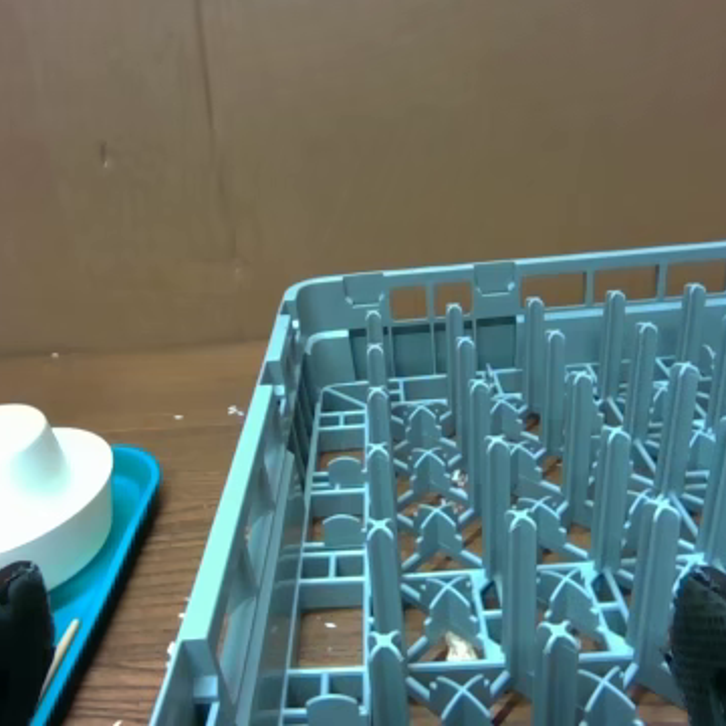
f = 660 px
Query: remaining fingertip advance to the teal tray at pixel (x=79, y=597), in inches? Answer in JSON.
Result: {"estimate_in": 7.5}
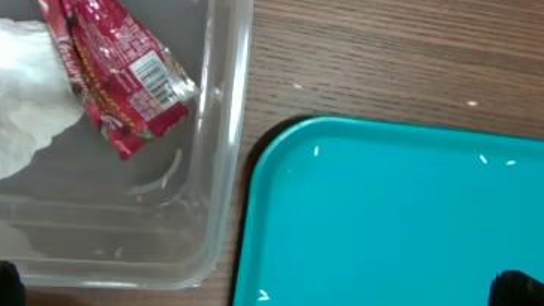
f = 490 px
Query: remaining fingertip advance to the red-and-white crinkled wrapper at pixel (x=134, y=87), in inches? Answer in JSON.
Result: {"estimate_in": 7.4}
